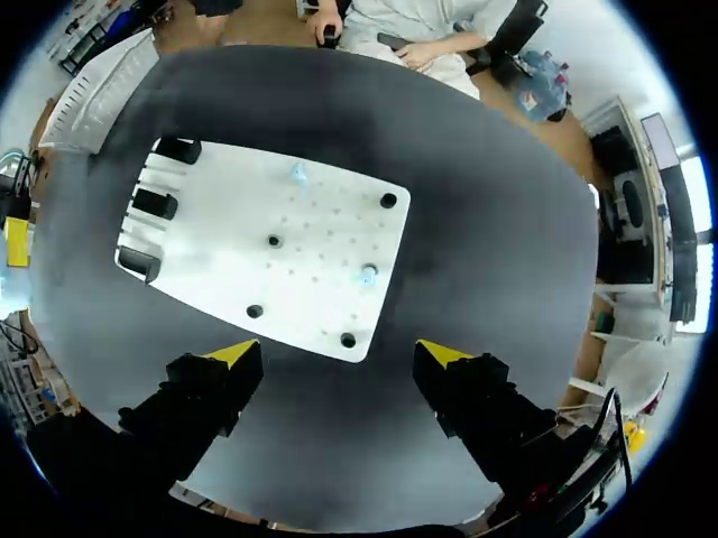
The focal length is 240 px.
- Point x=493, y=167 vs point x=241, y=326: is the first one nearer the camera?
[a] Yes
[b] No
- b
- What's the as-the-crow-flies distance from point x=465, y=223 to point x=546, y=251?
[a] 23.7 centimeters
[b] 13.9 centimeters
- b
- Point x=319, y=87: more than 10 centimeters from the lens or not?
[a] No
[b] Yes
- b
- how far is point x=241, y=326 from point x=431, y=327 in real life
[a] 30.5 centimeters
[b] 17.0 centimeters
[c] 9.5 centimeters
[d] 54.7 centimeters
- b
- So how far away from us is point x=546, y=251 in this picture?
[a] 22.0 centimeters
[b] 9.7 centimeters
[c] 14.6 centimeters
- a
